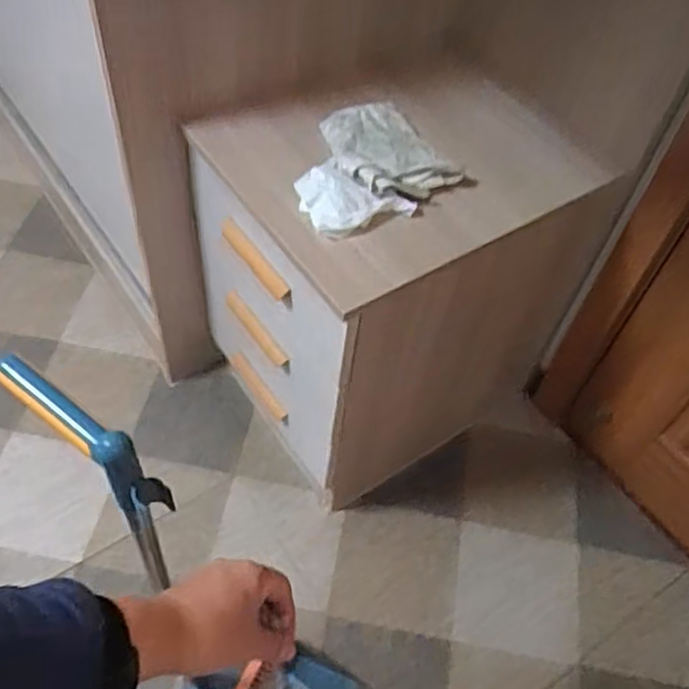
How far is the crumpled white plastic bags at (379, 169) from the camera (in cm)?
94.7
